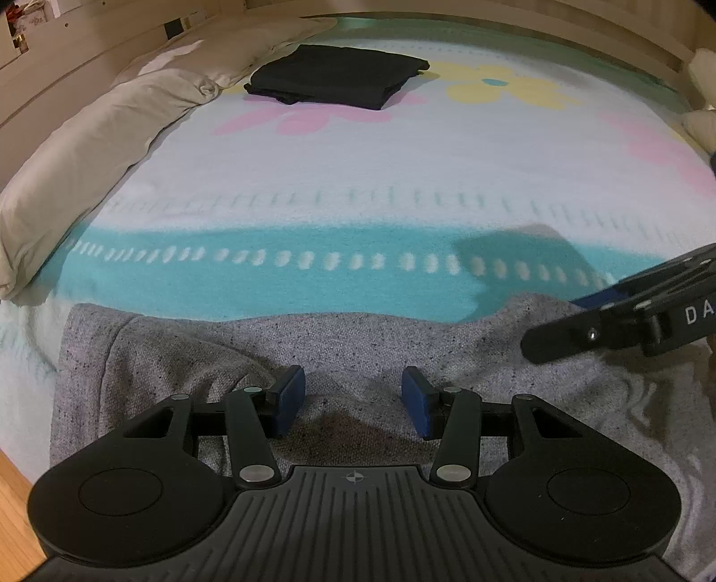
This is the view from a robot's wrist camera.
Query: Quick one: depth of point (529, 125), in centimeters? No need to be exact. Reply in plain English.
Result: From the lens, point (529, 125) is about 38 centimeters away.
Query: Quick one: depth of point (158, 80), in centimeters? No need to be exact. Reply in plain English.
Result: From the lens, point (158, 80) is about 44 centimeters away.
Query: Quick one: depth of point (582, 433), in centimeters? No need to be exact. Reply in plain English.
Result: From the lens, point (582, 433) is about 6 centimeters away.
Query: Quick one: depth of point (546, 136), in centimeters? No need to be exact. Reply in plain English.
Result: From the lens, point (546, 136) is about 36 centimeters away.
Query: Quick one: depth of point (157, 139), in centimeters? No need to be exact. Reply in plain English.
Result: From the lens, point (157, 139) is about 46 centimeters away.
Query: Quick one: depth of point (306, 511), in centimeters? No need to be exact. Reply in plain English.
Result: From the lens, point (306, 511) is about 5 centimeters away.
